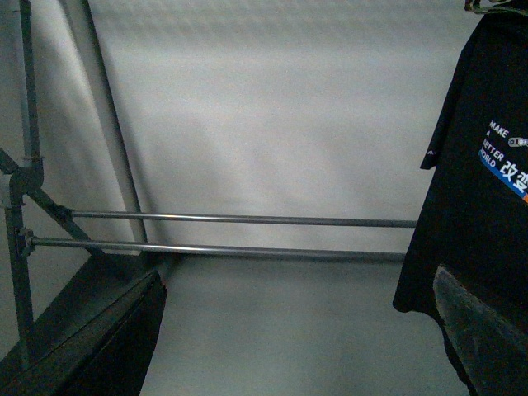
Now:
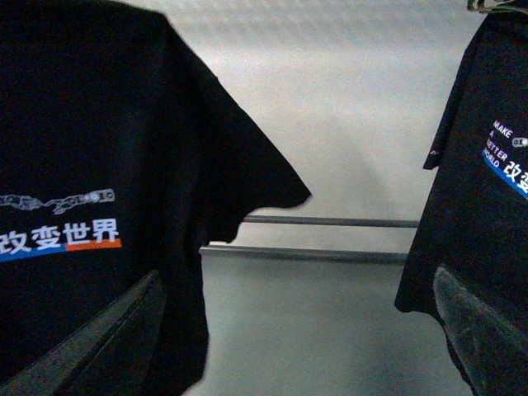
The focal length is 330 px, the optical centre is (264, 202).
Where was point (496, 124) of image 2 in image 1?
[492, 124]
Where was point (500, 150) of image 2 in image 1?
[496, 150]
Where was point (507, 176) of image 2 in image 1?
[504, 175]
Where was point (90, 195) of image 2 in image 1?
moved
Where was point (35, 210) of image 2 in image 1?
moved
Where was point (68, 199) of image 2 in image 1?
moved
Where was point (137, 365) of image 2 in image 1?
on the gripper
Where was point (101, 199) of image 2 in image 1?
moved
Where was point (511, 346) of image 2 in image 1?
on the gripper
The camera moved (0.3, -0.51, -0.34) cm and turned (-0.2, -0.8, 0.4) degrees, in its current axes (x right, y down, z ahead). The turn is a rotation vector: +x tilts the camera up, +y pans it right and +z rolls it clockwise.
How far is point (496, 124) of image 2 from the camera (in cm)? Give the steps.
Match in image 1: (492, 124)
Lens distortion: small
With the camera's turn undone = (492, 124) rotated by (0.2, 0.8, -0.4) degrees = (499, 120)
Parallax in y = 120 - 124 = -4 px, too small to triangulate
Estimated depth ~ 60.0 cm
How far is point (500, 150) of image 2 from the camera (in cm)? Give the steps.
Match in image 1: (496, 150)
Lens distortion: small
With the camera's turn undone = (496, 150) rotated by (0.2, 0.8, -0.4) degrees = (503, 147)
Parallax in x = 503 - 500 = 3 px, too small to triangulate
Estimated depth ~ 59.7 cm
